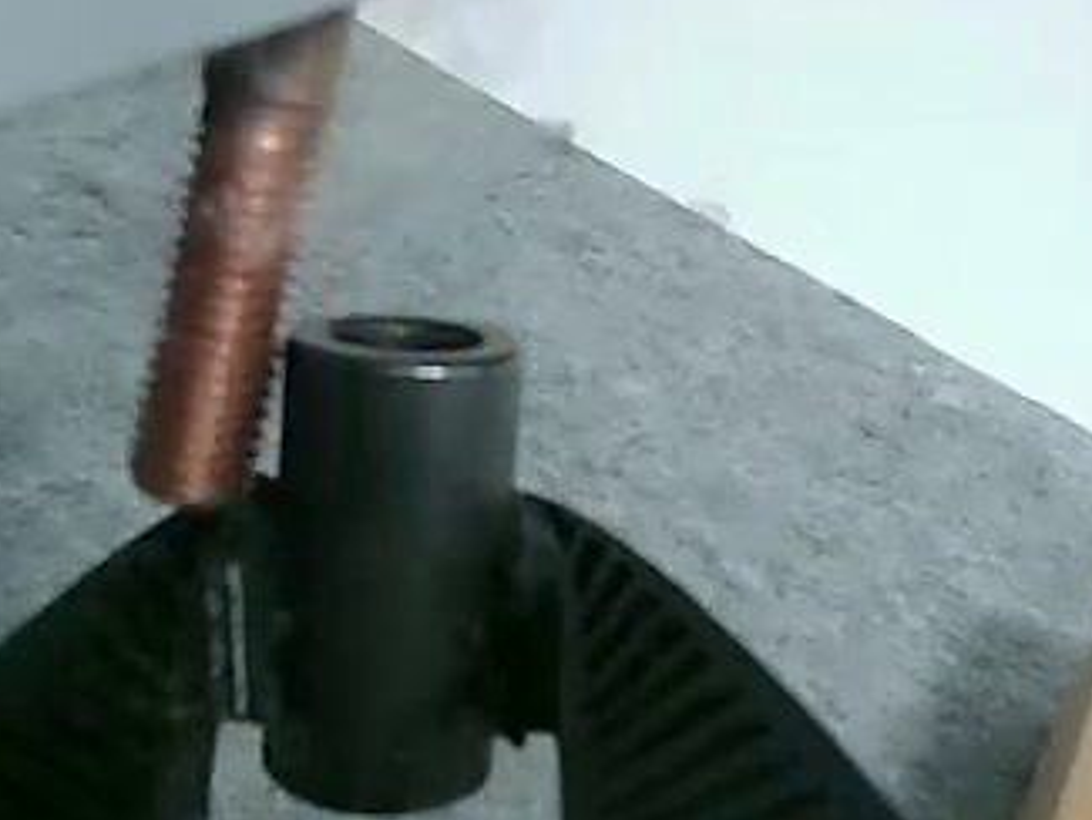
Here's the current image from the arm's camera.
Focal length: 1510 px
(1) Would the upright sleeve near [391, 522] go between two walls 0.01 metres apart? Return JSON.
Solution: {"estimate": false}
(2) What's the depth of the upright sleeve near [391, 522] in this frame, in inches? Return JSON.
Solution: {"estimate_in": 4.7}
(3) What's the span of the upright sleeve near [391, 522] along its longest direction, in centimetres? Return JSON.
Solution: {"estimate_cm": 4.0}
